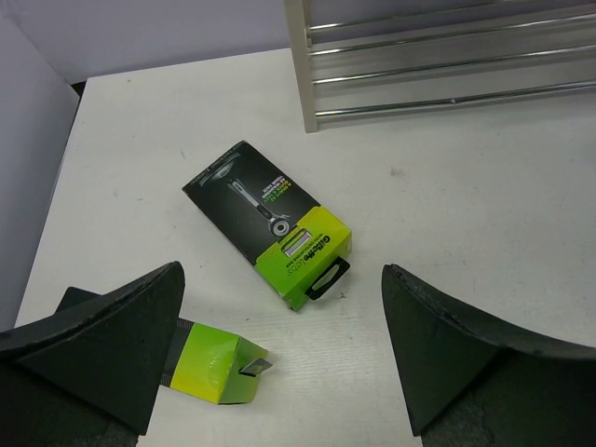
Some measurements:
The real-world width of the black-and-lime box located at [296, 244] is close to 9.5 centimetres.
